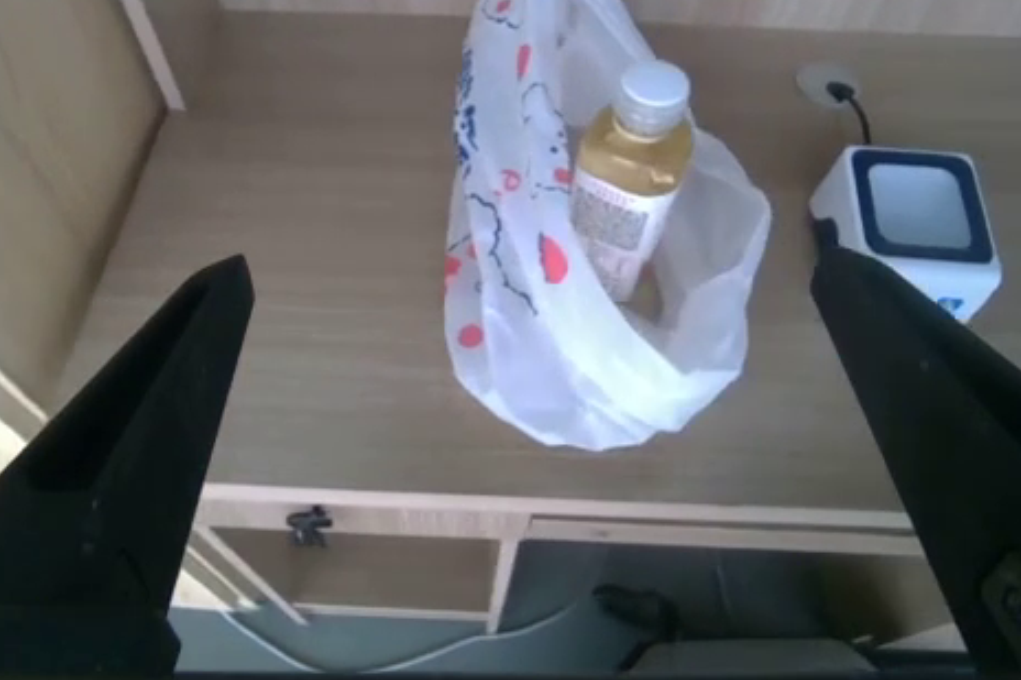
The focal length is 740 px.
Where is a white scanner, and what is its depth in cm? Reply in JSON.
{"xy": [914, 216], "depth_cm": 50.4}
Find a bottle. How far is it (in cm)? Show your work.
Pixel: (632, 170)
Opposite edges: (577, 156), (675, 195)
Span in pixels = √((675 - 577)² + (195 - 156)²) = 105 px
Actual span ≈ 6.1 cm
Distance = focal length · actual span / span in pixels = 740 · 6.1 / 105 = 43.0 cm
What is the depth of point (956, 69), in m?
0.681
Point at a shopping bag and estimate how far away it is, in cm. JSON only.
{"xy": [496, 205], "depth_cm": 47.1}
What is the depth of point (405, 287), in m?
0.538
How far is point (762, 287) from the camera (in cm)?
54.4
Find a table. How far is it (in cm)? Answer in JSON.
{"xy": [309, 227], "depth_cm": 56.8}
